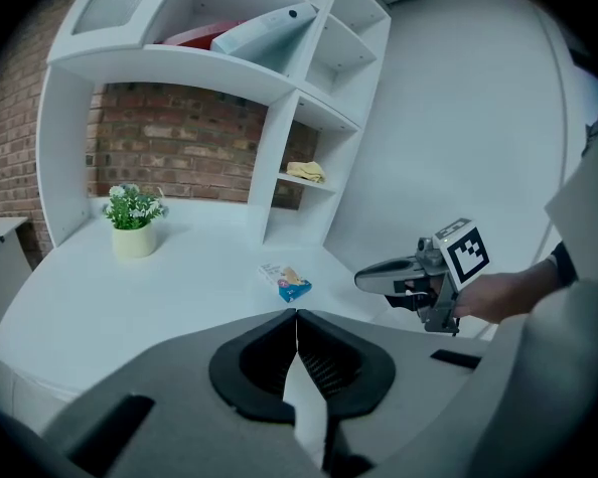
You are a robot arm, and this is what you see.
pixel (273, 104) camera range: 43.7cm.
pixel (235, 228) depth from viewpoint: 58.7cm.
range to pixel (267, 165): 45.7cm.
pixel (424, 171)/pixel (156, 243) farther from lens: Pixel (424, 171).
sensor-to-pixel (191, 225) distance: 50.5cm.
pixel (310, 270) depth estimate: 49.5cm.
